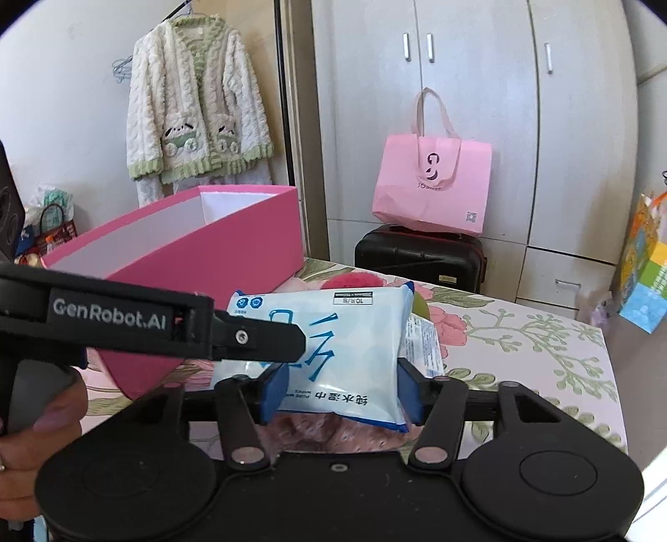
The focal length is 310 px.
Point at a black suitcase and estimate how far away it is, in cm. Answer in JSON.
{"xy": [421, 258], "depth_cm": 78.4}
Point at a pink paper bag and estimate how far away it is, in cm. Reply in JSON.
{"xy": [433, 187], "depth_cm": 77.0}
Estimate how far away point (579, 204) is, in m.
0.686
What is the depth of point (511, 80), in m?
0.611
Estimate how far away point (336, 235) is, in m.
1.131
